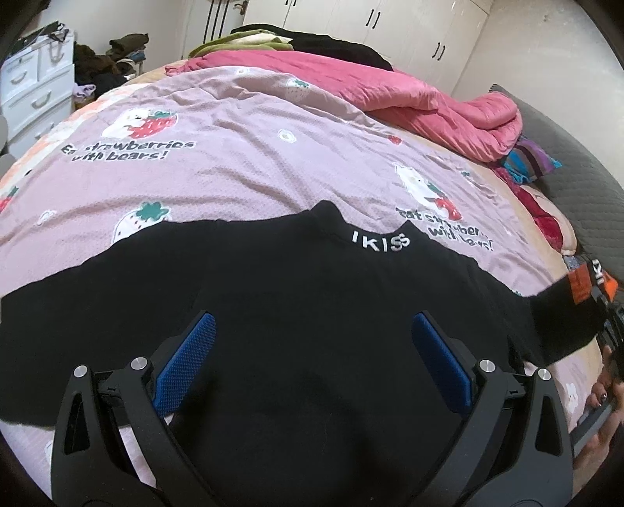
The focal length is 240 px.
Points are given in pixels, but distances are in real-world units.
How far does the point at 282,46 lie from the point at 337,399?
3.568ft

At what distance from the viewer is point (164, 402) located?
56mm

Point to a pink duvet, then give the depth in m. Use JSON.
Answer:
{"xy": [410, 98], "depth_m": 0.685}

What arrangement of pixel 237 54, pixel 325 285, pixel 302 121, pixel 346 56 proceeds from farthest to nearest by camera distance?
pixel 346 56
pixel 237 54
pixel 302 121
pixel 325 285

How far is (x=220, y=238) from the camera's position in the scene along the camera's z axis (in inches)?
7.99

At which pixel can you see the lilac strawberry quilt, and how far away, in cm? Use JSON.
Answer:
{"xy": [242, 172], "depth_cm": 28.2}

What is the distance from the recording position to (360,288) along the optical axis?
0.743 feet

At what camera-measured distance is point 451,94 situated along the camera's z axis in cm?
205.3

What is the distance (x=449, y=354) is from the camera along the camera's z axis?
74 millimetres

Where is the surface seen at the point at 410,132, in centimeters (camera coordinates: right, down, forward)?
(38.1, -44.7, 79.2)

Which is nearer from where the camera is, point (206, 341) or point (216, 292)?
point (206, 341)

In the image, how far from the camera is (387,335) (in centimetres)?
19.7

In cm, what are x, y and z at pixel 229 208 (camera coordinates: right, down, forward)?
(-8.9, -4.3, 24.7)

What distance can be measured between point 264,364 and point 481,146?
1.281 metres

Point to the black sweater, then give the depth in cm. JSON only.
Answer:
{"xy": [296, 312], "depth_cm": 18.8}

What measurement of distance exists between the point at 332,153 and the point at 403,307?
29.6 cm

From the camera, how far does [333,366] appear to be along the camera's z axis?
0.542ft

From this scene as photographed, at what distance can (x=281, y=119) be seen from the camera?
420 mm

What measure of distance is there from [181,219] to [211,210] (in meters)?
0.034

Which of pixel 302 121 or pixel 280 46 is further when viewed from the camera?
pixel 280 46
